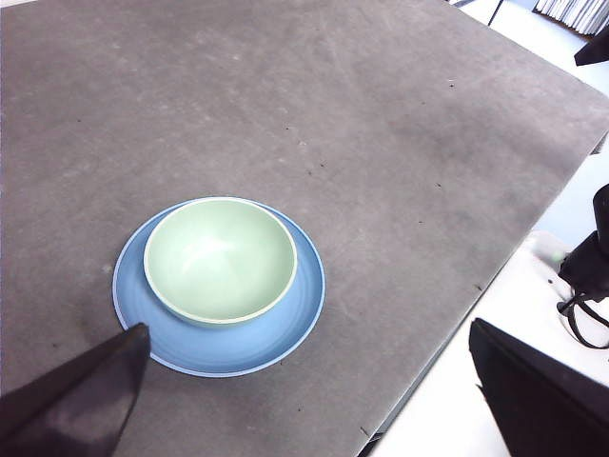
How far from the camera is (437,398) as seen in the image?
0.42 m

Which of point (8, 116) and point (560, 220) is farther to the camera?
point (560, 220)

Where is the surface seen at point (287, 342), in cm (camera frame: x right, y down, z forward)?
(-2.3, 10.6, 40.6)

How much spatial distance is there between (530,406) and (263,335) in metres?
0.34

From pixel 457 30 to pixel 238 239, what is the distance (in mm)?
716

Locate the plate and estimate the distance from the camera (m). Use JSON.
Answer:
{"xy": [290, 328], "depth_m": 0.418}

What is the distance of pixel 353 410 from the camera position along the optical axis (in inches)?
15.50

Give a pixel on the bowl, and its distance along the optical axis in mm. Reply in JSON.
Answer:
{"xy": [220, 258], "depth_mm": 457}

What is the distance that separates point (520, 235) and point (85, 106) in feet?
1.93

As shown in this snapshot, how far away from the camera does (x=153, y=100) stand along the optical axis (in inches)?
23.16

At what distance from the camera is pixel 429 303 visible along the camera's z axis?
480 mm

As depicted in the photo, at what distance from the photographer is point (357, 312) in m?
0.46

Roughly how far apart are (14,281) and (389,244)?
0.39 metres

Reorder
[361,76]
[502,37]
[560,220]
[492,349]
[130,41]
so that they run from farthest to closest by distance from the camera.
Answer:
[502,37]
[361,76]
[130,41]
[560,220]
[492,349]

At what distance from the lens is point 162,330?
0.40 metres

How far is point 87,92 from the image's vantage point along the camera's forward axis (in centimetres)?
57.2

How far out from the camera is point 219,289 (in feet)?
1.44

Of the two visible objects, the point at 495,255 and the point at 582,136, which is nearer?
the point at 495,255

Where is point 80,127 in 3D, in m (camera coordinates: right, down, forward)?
(-0.284, -0.125, 0.533)
